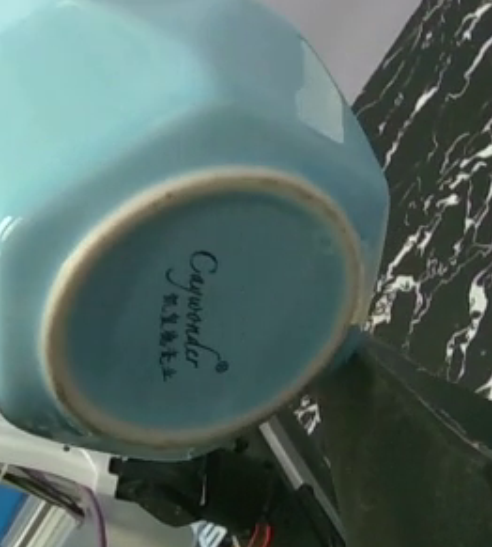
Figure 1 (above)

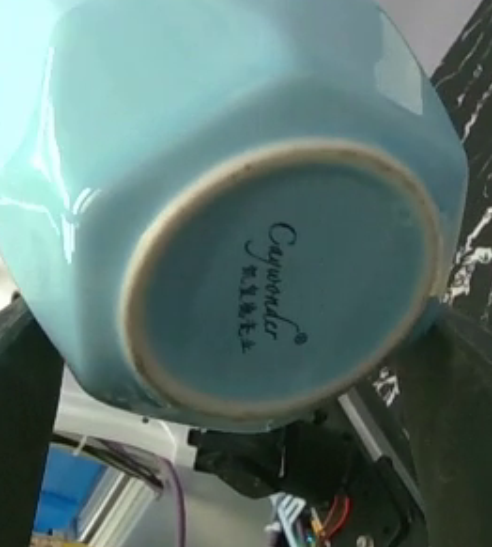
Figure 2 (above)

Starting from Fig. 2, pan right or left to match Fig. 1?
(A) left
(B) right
B
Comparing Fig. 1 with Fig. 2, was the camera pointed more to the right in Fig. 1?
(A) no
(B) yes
B
